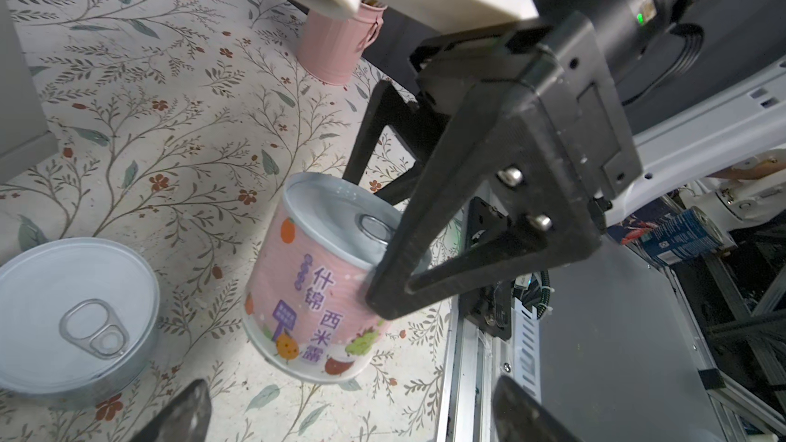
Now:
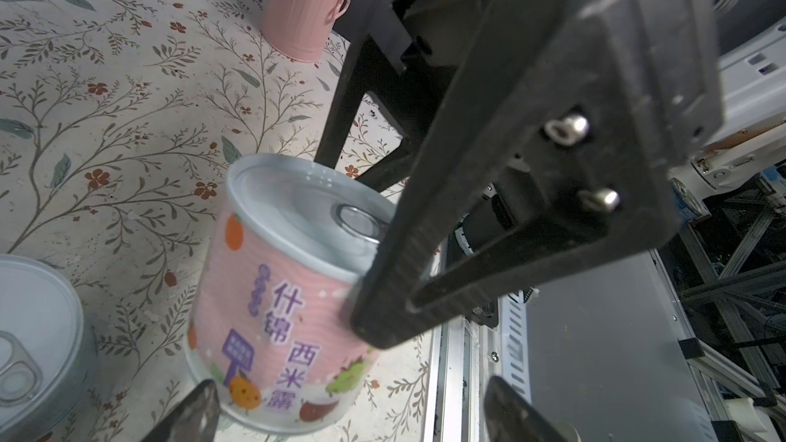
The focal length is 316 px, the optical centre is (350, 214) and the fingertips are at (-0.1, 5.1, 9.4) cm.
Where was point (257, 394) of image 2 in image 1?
[296, 348]
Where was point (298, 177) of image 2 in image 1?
[331, 190]
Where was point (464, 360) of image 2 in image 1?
[477, 369]
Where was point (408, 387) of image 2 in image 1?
[423, 387]
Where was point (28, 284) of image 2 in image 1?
[119, 263]
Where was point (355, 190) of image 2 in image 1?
[374, 203]
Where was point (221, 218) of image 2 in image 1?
[278, 218]
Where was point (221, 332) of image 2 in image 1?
[272, 302]
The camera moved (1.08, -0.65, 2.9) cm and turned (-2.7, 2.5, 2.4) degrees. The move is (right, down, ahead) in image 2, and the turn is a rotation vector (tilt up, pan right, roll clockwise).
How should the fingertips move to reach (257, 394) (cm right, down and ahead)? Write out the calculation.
In image 1: (296, 348)
Lens distortion: small
With the camera's turn undone = (296, 348) rotated by (2.7, -2.5, -2.4) degrees = (288, 334)
Shift in y = 334 - 394 = -60 px
Pixels from centre = 334 - 214 = 120 px
Depth = (focal length · move down - pixels from centre · move ahead) / shift = (316 · (-0.65) - 120 · 2.9) / (-60) = (-205.4 - 348) / (-60) = -553.4 / (-60) = 9.2 cm
Right of the camera ≈ -2.7 cm
Down from the camera ≈ 4.9 cm
From the fingertips = (right, down, depth) - fingertips = (-2.7, 4.9, 9.2) - (-0.1, 5.1, 9.4) = (-2.6, -0.2, -0.2) cm
Between the fingers? maybe
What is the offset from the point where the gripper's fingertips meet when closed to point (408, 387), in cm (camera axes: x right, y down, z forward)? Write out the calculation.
In image 1: (423, 387)
Lens distortion: small
With the camera's turn undone = (423, 387) rotated by (2.7, -2.5, -2.4) degrees = (414, 364)
Shift in y = 364 - 387 = -23 px
Pixels from centre = 364 - 214 = 150 px
Depth = (focal length · move down - pixels from centre · move ahead) / shift = (316 · (-0.65) - 150 · 2.9) / (-23) = (-205.4 - 435) / (-23) = -640.4 / (-23) = 27.8 cm
Right of the camera ≈ 5.1 cm
Down from the camera ≈ 14.2 cm
From the fingertips = (right, down, depth) - fingertips = (5.1, 14.2, 27.8) - (-0.1, 5.1, 9.4) = (5.2, 9.1, 18.4) cm
Between the fingers? no
